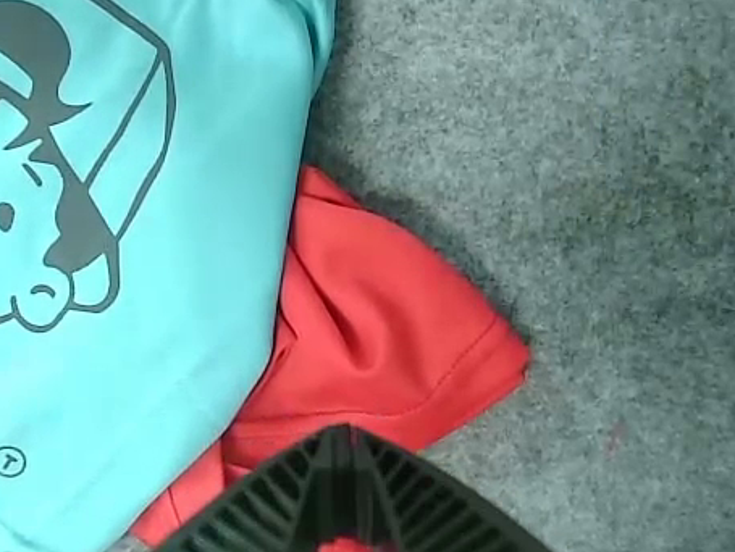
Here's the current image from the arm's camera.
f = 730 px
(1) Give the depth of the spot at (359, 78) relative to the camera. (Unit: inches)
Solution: 11.1 inches
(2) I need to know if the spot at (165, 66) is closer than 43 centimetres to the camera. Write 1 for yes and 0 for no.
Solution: 1
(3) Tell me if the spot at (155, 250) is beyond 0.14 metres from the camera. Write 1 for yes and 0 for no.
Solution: 1
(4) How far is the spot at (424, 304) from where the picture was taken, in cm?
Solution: 24.1 centimetres
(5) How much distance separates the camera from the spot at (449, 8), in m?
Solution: 0.279 metres
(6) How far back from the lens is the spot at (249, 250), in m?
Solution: 0.233 metres
